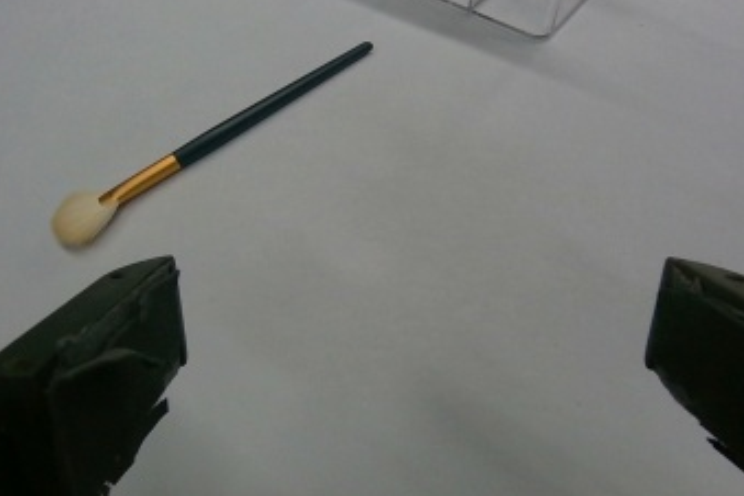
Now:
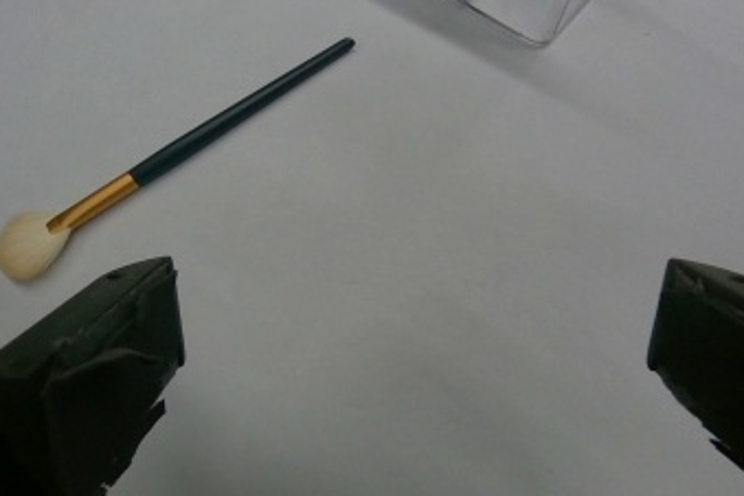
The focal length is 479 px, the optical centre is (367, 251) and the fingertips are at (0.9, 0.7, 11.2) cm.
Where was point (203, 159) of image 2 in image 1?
[238, 144]
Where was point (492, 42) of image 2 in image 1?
[497, 40]
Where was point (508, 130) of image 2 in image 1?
[515, 109]
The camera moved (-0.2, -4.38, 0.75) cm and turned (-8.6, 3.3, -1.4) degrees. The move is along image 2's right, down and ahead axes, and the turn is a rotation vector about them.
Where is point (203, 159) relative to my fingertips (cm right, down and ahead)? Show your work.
In image 1: (238, 144)
Lens distortion: small
Without the rotation = (238, 144) rotated by (8.6, -3.3, 1.4) degrees = (205, 59)
Parallax in y = 59 - 159 = -100 px
Pixels from centre = 59 - 251 = -192 px
Depth = (focal length × move down - pixels from centre × move ahead) / parallax = (479 × (-4.38) - (-192) × 0.75) / (-100) = (-2098.02 - (-144)) / (-100) = -1954.02 / (-100) = 19.5 cm
Right of the camera = (x - centre x) × depth / focal length = (203 - 367) × 19.5 / 479 = -6.7 cm
Down from the camera = (y - centre y) × depth / focal length = (159 - 251) × 19.5 / 479 = -3.7 cm
From the fingertips = (right, down, depth) - fingertips = (-6.7, -3.7, 19.5) - (0.9, 0.7, 11.2) = (-7.6, -4.4, 8.3) cm
Between the fingers? no
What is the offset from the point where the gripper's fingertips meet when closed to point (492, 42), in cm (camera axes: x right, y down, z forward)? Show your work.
In image 1: (497, 40)
Lens distortion: small
Without the rotation = (497, 40) rotated by (8.6, -3.3, 1.4) degrees = (483, -45)
Parallax in y = -45 - 42 = -87 px
Pixels from centre = -45 - 251 = -296 px
Depth = (focal length × move down - pixels from centre × move ahead) / parallax = (479 × (-4.38) - (-296) × 0.75) / (-87) = (-2098.02 - (-222)) / (-87) = -1876.02 / (-87) = 21.6 cm
Right of the camera = (x - centre x) × depth / focal length = (492 - 367) × 21.6 / 479 = 5.6 cm
Down from the camera = (y - centre y) × depth / focal length = (42 - 251) × 21.6 / 479 = -9.4 cm
From the fingertips = (right, down, depth) - fingertips = (5.6, -9.4, 21.6) - (0.9, 0.7, 11.2) = (4.7, -10.1, 10.4) cm
Between the fingers? no
